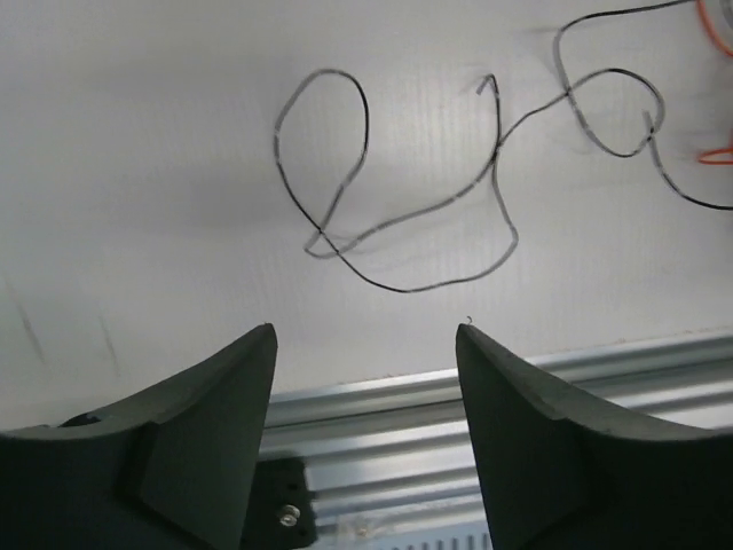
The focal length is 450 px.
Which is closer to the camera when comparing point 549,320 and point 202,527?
point 202,527

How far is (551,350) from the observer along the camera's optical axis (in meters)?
0.281

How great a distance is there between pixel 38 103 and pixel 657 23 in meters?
0.311

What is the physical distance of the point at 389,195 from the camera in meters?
0.245

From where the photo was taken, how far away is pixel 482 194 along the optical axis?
0.806 ft

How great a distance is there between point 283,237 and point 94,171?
0.103m

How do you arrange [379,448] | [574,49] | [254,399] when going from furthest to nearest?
[379,448] → [574,49] → [254,399]

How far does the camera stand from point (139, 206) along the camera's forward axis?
24.4 centimetres

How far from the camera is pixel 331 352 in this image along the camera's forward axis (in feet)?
0.915

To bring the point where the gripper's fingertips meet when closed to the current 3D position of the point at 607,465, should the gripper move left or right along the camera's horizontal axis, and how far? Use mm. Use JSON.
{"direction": "right", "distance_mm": 30}

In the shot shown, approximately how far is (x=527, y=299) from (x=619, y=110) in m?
0.113

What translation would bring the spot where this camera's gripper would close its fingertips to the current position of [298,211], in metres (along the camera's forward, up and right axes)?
(0.097, 0.057, -0.030)

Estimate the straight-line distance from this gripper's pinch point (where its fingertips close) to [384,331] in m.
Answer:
0.127

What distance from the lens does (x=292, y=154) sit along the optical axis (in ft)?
0.774

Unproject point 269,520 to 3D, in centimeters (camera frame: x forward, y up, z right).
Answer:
(30.8, -16.2, -5.8)

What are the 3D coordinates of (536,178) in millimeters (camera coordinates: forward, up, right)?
(243, 58, 99)

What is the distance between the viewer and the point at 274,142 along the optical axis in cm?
23.4

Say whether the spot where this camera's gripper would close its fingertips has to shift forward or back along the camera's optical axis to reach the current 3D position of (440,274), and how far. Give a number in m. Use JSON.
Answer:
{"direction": "forward", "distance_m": 0.112}

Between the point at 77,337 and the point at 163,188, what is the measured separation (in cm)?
11.1

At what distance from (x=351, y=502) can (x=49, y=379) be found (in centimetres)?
21.4

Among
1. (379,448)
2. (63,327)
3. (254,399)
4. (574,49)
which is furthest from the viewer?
(379,448)

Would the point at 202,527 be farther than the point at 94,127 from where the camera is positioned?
No

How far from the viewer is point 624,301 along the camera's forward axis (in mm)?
270

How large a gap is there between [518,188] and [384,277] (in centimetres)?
8.9

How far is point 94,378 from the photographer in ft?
0.935

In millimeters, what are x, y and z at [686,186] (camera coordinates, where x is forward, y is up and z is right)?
(246, 55, 186)

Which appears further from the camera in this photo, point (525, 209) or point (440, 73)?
point (525, 209)
